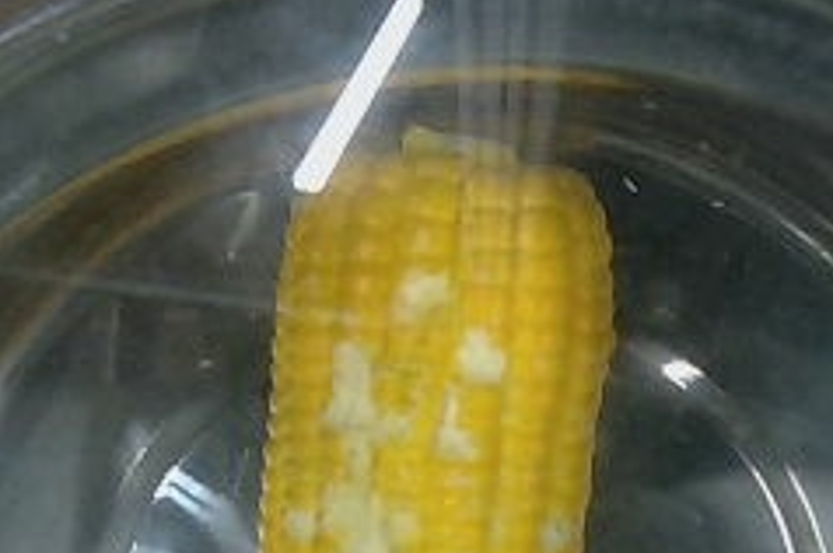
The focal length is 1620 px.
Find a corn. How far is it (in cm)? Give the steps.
Pixel: (439, 330)
Opposite edges: (263, 487), (584, 512)
Size in the image = √((584 − 263)² + (512 − 487)²) = 322 px
True size ≈ 4.8 cm
Distance from the camera = focal length × true size ÷ size in the image = 1620 × 4.8 ÷ 322 = 24.1 cm
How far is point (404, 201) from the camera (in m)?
0.223
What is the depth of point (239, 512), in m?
0.291
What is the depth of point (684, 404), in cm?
29.4
